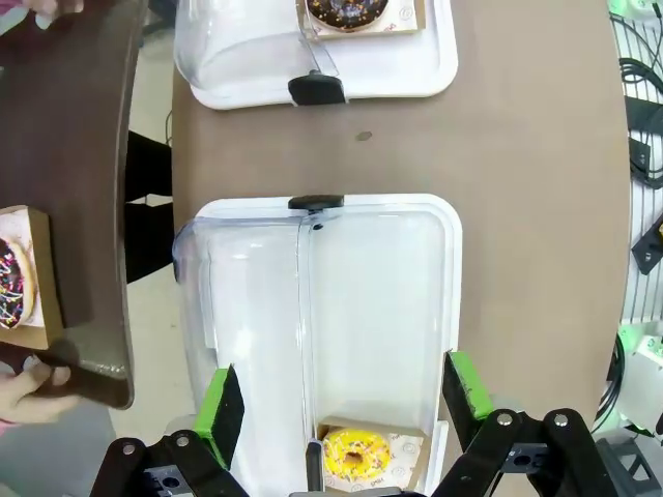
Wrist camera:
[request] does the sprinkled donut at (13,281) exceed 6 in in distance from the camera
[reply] yes
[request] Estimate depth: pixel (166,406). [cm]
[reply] 151.4 cm
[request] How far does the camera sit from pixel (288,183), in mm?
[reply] 421 mm
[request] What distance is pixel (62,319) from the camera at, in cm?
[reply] 28.9 cm
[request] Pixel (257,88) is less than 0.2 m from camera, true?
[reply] no
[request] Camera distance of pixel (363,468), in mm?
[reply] 430 mm
